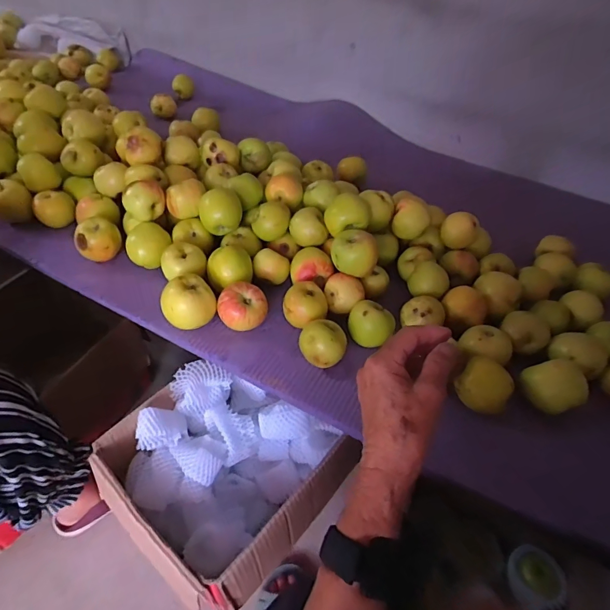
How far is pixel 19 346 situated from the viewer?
93.8cm

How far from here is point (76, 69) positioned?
118.8 centimetres

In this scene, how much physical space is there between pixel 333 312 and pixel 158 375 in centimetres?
62.8

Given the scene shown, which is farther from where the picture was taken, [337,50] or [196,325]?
[337,50]

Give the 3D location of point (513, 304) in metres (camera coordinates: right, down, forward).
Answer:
(0.299, -0.001, 0.593)

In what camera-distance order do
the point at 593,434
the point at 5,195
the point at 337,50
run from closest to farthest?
the point at 593,434 → the point at 5,195 → the point at 337,50

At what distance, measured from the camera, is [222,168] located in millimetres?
705

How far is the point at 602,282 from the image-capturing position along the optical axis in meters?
0.657

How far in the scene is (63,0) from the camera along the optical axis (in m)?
1.373

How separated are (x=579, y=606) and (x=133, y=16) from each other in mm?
1731

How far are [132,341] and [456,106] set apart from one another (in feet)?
2.869

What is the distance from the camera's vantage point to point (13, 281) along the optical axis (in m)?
0.923

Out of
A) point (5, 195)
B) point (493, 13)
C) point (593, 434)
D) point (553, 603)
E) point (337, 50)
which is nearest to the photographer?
point (593, 434)

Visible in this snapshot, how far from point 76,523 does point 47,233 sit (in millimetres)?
518

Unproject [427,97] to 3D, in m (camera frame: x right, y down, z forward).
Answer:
(0.301, -0.508, 1.014)

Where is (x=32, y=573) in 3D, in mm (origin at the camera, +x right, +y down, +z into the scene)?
(-470, 463, 713)

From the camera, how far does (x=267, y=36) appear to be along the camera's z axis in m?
1.087

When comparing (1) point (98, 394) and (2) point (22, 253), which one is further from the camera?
(1) point (98, 394)

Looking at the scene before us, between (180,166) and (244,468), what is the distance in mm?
555

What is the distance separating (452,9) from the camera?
33.00 inches

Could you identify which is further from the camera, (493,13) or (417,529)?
(493,13)

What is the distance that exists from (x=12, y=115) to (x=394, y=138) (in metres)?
0.852

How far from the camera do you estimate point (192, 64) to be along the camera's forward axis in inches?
49.27
